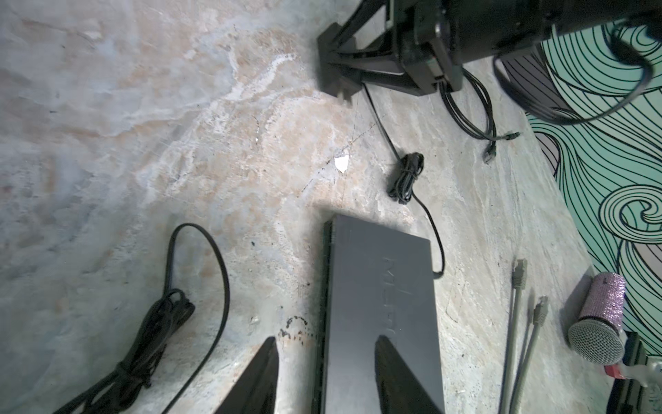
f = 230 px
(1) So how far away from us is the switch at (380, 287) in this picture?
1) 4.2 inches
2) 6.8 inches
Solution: 2) 6.8 inches
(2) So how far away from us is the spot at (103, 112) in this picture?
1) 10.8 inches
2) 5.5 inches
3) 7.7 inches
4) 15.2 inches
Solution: 2) 5.5 inches
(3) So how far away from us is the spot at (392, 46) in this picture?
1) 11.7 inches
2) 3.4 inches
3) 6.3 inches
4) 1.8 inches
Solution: 3) 6.3 inches
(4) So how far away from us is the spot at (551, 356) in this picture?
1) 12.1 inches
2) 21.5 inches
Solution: 1) 12.1 inches
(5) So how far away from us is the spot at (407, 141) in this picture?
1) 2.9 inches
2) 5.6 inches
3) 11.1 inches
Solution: 3) 11.1 inches
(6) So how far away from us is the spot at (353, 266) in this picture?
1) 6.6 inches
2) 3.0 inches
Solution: 1) 6.6 inches
